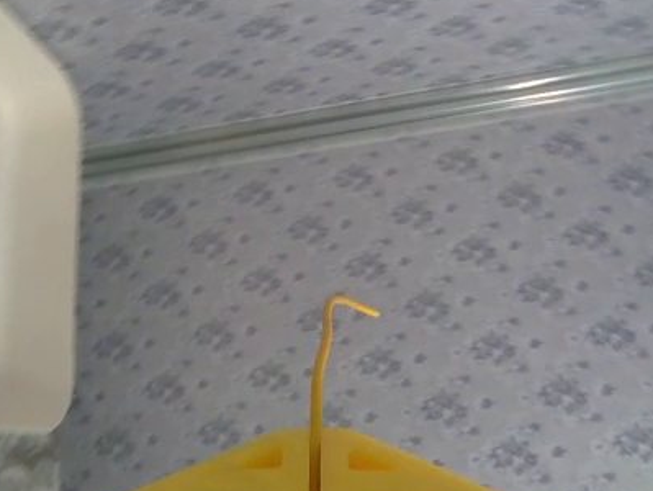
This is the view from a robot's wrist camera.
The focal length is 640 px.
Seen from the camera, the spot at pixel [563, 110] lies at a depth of 32 inches.
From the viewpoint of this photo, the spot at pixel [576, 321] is 29 inches away.
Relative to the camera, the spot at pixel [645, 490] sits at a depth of 27 inches.
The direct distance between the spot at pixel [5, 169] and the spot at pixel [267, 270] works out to 13 inches.
